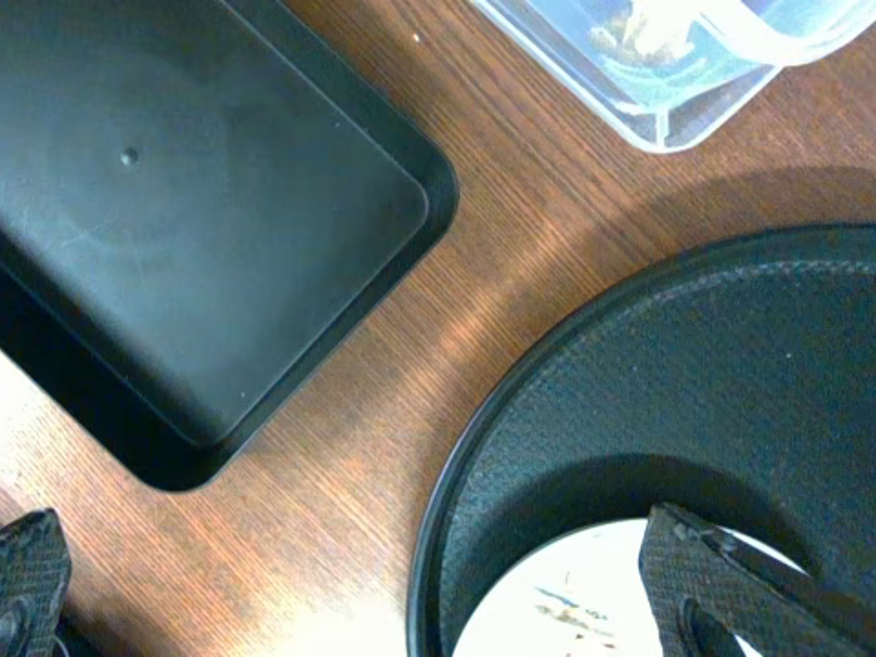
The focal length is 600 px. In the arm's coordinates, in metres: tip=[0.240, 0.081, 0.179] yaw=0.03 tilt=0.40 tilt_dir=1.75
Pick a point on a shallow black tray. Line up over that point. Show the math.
Shallow black tray: at (729, 395)
Spot straight below the gripper: (382, 374)
Gap right in the image ≈ 0.160 m
Gap up in the image ≈ -0.007 m
Image right, in the arm's axes = (cos(yaw), sin(yaw)) = (cos(0.03), sin(0.03)) = (1.000, 0.030)
Image up, in the arm's axes = (-sin(yaw), cos(yaw)) = (-0.030, 1.000)
Move = gap right · image right + gap up · image up = 0.160 · (1.000, 0.030) + (-0.007) · (-0.030, 1.000) = (0.160, -0.002) m
New position = tip + move = (0.240, 0.081) + (0.160, -0.002) = (0.400, 0.079) m
Distance to move = √(0.160² + (-0.002)²) = 0.160 m
Lined up already (within 0.02 m)? 0.160 ≥ 0.02, so no
